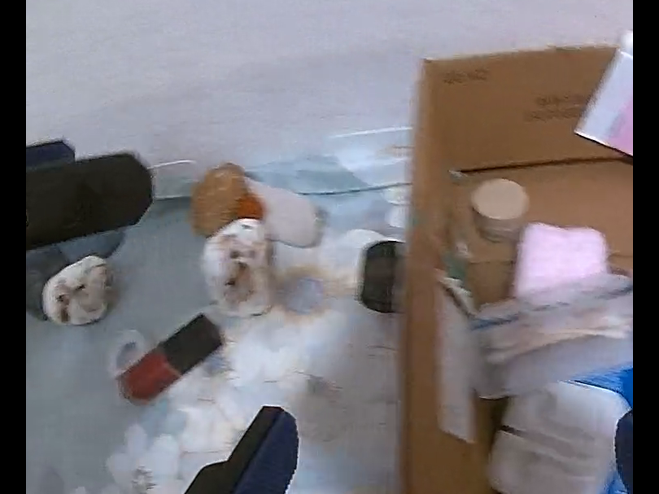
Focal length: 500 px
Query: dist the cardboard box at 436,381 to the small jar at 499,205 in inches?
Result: 5.9 inches
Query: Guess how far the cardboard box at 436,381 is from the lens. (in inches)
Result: 7.3 inches
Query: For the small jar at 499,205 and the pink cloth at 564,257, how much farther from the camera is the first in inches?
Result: 1.6 inches
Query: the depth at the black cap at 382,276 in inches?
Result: 11.6 inches
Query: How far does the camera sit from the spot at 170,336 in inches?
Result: 13.1 inches
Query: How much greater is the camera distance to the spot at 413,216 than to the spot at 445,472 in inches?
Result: 1.6 inches
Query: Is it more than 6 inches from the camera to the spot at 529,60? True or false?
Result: True
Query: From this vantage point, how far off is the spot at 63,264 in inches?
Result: 15.6 inches
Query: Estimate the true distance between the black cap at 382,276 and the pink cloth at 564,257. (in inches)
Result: 4.2 inches
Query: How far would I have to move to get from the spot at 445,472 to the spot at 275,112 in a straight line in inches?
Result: 10.6 inches
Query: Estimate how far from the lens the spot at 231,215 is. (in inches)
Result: 14.0 inches
